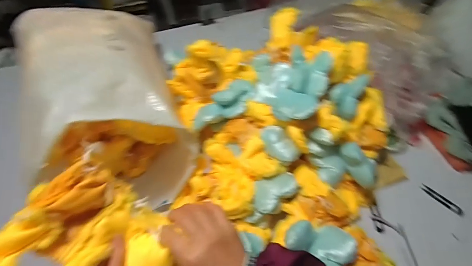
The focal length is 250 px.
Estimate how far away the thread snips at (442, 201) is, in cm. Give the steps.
Edges: (420, 186), (463, 214)
Physical size: about 13.6 cm
Apparent size = sqrt((463 - 420)^2 + (214 - 186)^2) = 51 px
Distance = focal length * physical size / apparent size = 250 * 13.6 / 51 = 66.7 cm
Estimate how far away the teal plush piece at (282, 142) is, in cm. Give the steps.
Edges: (265, 127), (292, 162)
Physical size: about 11.0 cm
Apparent size = sqrt((292 - 265)^2 + (162 - 127)^2) = 44 px
Distance = focal length * physical size / apparent size = 250 * 11.0 / 44 = 62.5 cm
